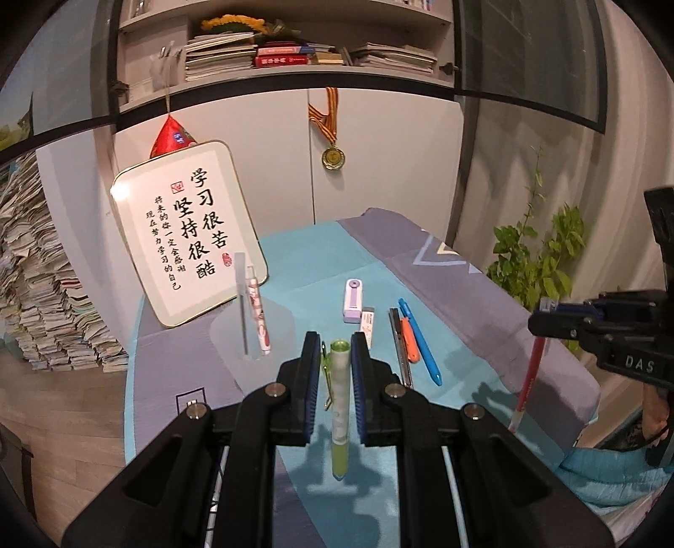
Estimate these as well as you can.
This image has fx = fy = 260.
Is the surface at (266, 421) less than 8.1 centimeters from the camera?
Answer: Yes.
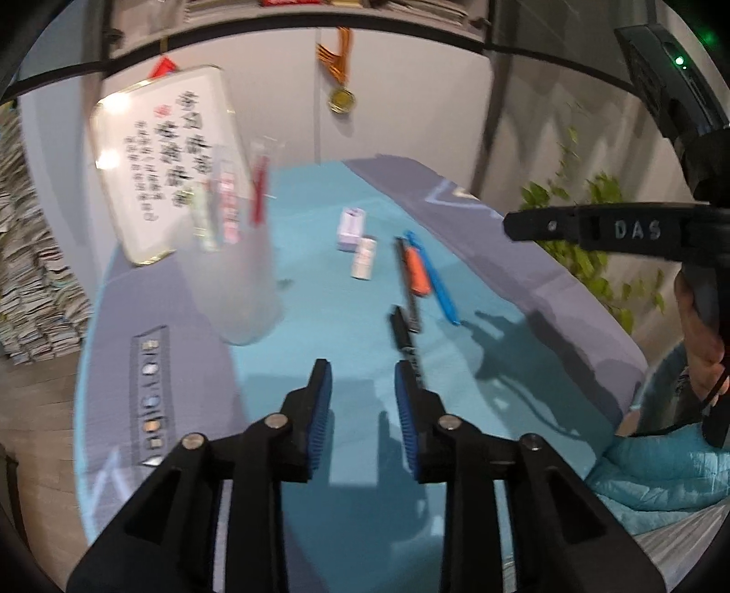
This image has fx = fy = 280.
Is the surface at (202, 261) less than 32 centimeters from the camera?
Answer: Yes.
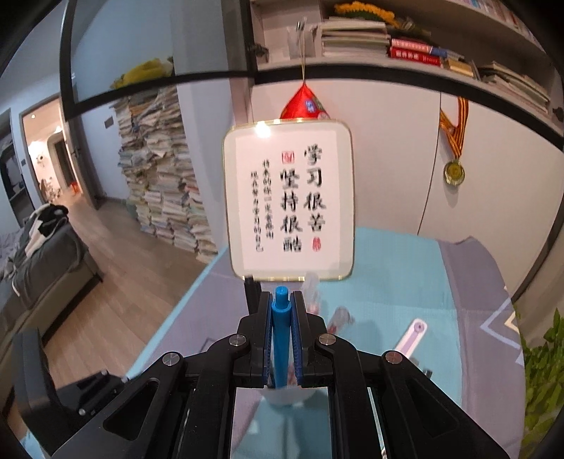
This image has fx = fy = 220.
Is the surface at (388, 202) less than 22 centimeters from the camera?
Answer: No.
